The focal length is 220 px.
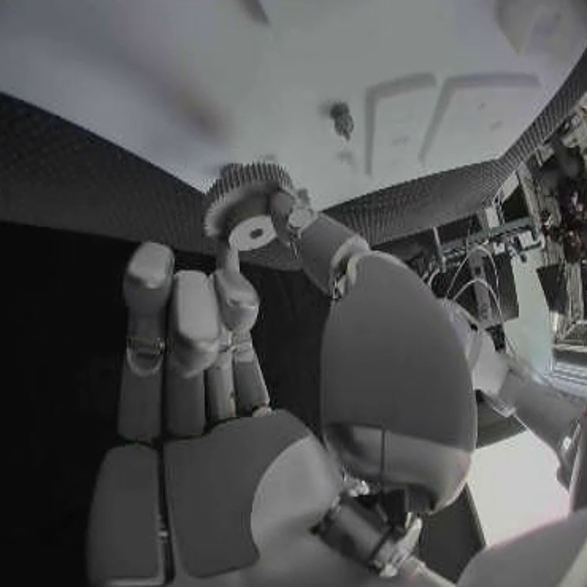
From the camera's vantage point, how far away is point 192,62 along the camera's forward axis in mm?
76

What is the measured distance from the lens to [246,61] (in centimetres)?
8.6

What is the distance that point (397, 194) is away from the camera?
0.308m

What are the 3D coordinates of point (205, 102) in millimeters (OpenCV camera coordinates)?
(-51, -93, 102)

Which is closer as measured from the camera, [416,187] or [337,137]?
[337,137]

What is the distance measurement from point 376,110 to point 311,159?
72 millimetres

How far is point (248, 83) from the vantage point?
3.90 inches

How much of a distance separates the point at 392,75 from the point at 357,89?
26 mm

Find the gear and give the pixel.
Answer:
(251, 213)

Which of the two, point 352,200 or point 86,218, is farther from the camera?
point 352,200

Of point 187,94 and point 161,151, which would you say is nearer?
point 187,94

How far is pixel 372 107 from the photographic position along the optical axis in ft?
0.422

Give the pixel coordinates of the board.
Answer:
[137, 38]

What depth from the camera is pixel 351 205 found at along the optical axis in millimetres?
320

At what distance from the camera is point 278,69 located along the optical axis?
9.5 cm

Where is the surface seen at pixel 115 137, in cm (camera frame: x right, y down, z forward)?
(-11.3, -8.1, 9.2)

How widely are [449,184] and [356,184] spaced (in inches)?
7.84

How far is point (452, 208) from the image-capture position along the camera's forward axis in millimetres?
426

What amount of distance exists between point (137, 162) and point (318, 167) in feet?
0.538

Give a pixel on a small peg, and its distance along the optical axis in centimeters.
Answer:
[341,115], 12.8 centimeters
